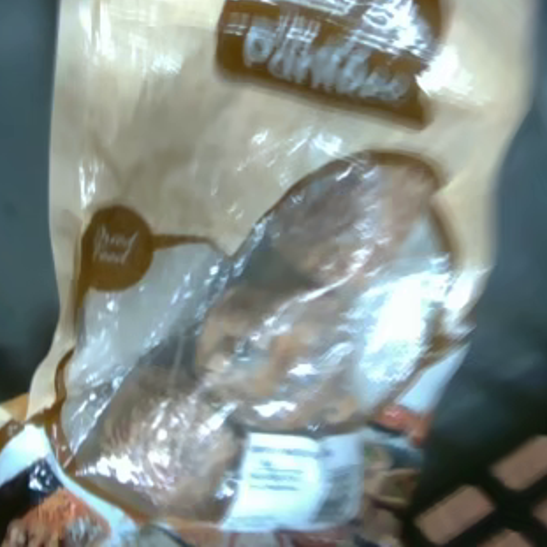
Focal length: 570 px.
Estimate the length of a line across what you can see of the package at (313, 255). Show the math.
Real size ≈ 14.2 cm
Opposite edges: (49, 208), (482, 285)
Size in the image = √((482 − 49)² + (285 − 208)²) = 440 px
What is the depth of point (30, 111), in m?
0.175
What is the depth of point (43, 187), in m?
0.179
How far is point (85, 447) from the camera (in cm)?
16.7
